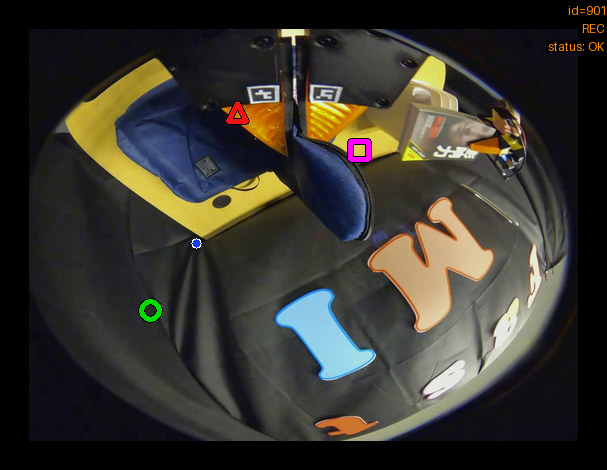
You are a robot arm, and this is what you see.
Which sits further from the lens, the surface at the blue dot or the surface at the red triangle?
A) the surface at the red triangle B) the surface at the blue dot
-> B
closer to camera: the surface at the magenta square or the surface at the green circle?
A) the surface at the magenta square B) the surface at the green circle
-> B
